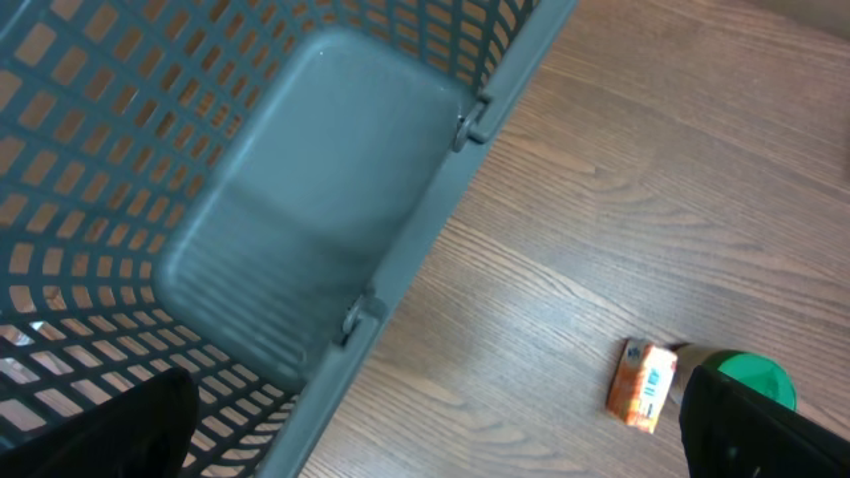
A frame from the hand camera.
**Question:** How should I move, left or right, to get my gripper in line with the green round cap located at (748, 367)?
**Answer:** Right.

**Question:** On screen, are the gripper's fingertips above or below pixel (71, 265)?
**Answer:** Below.

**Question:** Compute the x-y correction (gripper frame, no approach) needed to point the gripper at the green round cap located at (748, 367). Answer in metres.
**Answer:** 0.263 metres to the right, 0.174 metres down.

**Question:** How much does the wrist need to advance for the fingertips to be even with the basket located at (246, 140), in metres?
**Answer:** Approx. 0.400 metres.

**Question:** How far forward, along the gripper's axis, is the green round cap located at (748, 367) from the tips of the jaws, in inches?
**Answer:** Approx. 7.8 inches.

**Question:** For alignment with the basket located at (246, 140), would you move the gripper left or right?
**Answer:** Left.

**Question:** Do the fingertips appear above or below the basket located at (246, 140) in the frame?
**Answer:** Below.

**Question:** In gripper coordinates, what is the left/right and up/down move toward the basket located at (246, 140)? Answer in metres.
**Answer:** 0.199 metres to the left, 0.036 metres down.

